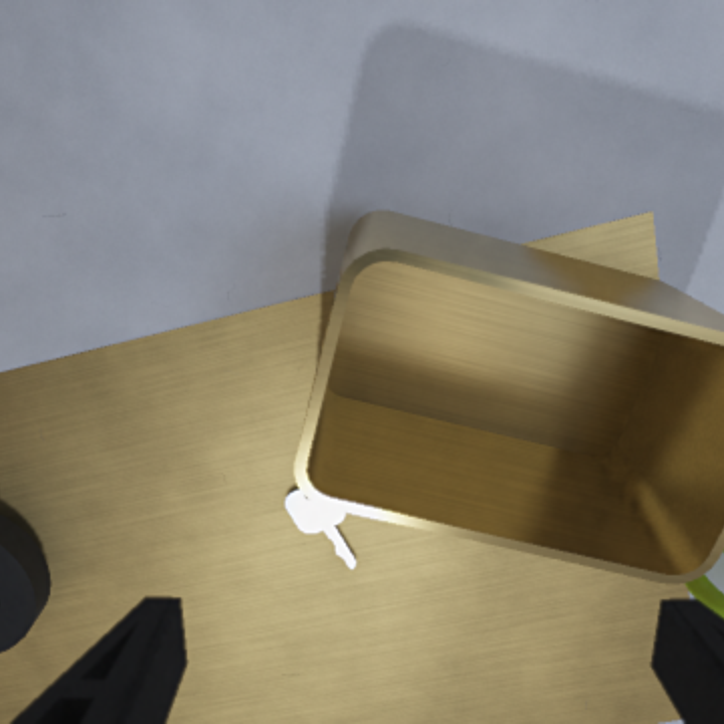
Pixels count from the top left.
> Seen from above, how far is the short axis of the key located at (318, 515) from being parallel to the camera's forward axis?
63°
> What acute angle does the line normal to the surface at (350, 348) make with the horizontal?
90°
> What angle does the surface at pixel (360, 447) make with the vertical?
0°
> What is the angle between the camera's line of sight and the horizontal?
70°
